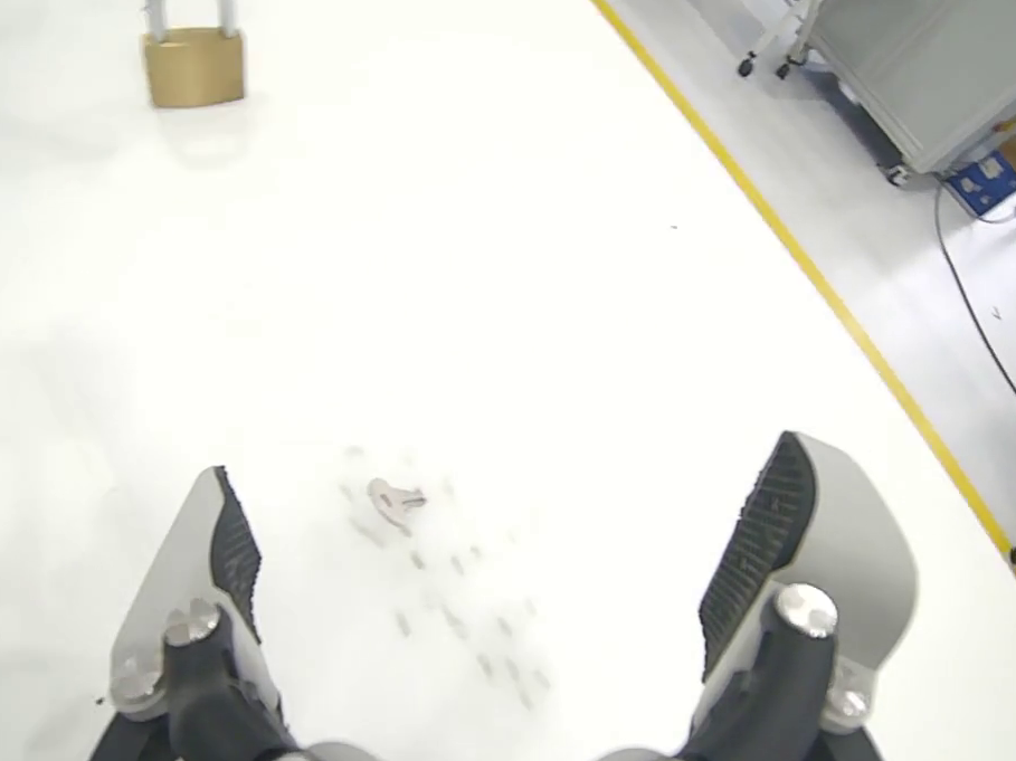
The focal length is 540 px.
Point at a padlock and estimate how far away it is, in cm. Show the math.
Location: (192, 57)
Edges: (142, 41), (239, 27)
Size in pixels = sqrt((239 - 142)**2 + (41 - 27)**2) = 98 px
Actual size ~ 4.3 cm
Depth = focal length * actual size / size in pixels = 540 * 4.3 / 98 = 23.7 cm
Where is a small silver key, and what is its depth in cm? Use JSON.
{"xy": [393, 501], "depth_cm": 20.5}
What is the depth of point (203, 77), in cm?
24.1
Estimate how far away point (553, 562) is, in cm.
21.8
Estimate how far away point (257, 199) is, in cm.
24.0
